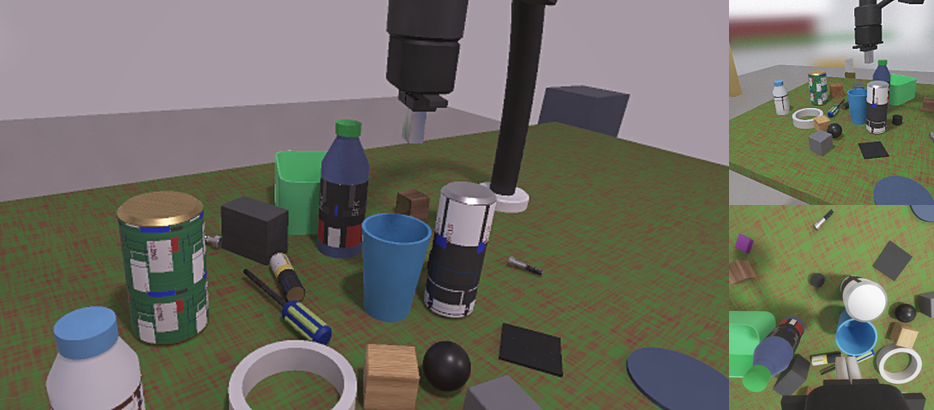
the ball at (905, 313) depth value: 10.9 in
the battery at (825, 358) depth from viewpoint: 12.9 in
pixel (931, 400) / the block at (903, 335) distance: 9.5 in
d(the screwdriver at (858, 358), the battery at (825, 358)): 3.0 in
the screwdriver at (858, 358) depth estimate: 12.7 in
nearest pick (the block at (903, 335), the can at (863, 298)): the can
dist the cup at (855, 335) to the can at (863, 298): 5.3 in
distance from camera to the cap at (817, 280): 11.0 in
